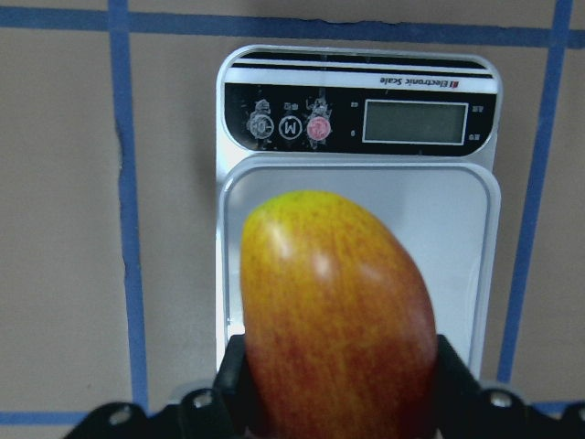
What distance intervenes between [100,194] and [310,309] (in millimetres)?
177

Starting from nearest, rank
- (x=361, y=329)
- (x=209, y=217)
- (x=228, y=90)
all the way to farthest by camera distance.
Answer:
(x=361, y=329) → (x=228, y=90) → (x=209, y=217)

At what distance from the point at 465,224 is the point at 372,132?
73 mm

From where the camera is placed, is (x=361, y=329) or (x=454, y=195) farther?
(x=454, y=195)

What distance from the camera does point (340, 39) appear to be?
232mm

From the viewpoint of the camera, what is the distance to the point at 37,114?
230 millimetres

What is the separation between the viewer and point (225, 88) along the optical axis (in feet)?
0.71

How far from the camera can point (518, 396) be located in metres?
0.10

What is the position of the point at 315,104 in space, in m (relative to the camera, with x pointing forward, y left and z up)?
(0.219, -0.008, 0.058)

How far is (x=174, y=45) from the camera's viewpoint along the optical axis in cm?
22.6

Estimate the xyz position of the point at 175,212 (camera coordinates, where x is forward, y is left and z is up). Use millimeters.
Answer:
(251, 73, 3)

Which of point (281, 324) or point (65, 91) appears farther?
point (65, 91)

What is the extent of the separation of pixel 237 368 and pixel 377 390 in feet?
0.13

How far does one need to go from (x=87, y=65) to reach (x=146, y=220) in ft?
0.29

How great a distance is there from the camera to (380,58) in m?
0.22

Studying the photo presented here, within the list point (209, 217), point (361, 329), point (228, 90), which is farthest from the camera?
point (209, 217)

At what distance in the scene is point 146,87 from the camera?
9.08 inches

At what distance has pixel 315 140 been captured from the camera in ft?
0.73

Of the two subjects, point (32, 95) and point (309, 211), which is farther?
point (32, 95)

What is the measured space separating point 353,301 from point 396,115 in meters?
0.14

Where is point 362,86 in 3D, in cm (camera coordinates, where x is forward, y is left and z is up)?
(21.9, -3.2, 6.8)

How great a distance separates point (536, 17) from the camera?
0.24 meters

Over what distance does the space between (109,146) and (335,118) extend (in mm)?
126
